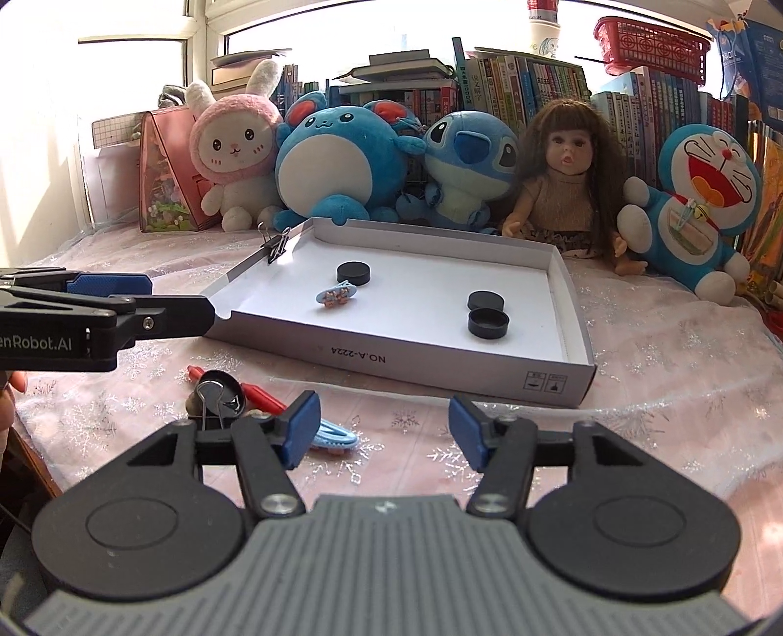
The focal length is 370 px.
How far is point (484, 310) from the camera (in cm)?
30.3
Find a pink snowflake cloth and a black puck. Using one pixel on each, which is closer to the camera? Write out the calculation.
Pink snowflake cloth: at (661, 372), depth ≈ 22.9 cm
Black puck: at (354, 272), depth ≈ 36.1 cm
Depths: 22.9 < 36.1
Answer: pink snowflake cloth
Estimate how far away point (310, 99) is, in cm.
51.7
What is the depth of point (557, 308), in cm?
31.9
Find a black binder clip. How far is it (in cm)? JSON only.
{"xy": [275, 246], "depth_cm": 37.0}
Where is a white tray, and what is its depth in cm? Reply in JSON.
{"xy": [441, 365], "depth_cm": 22.3}
